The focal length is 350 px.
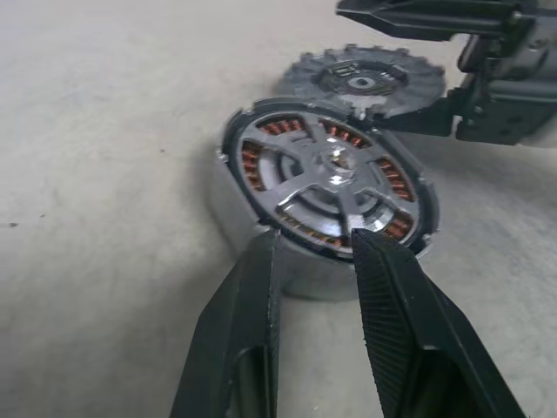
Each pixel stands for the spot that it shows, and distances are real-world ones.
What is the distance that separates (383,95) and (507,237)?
9.2 centimetres

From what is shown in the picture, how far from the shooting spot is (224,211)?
0.389 feet

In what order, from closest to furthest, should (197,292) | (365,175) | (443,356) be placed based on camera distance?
(443,356) < (197,292) < (365,175)

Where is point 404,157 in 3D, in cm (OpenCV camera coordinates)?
(5.3, -2.2, 14.3)

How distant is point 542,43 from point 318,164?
0.306 ft

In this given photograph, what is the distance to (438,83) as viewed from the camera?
17.0 cm

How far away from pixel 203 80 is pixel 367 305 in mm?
148

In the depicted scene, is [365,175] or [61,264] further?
[365,175]

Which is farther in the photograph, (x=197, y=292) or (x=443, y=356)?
(x=197, y=292)

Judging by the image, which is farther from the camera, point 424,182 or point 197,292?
point 424,182

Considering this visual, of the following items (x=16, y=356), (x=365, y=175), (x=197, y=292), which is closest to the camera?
(x=16, y=356)

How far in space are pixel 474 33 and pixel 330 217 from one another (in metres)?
0.096

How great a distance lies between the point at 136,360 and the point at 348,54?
18.2 cm

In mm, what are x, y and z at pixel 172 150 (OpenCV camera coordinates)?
(-44, -25, 143)

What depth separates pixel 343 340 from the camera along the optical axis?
0.105 meters

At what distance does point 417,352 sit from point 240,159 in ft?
0.268

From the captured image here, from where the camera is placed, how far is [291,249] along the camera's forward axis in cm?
10.0

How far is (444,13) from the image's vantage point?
0.437 ft

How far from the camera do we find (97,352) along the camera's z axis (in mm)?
85

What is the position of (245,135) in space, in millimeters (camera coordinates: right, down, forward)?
(-12, -28, 126)

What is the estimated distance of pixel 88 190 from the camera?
0.119m

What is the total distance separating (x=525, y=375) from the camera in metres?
0.115

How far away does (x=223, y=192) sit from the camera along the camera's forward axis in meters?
0.116
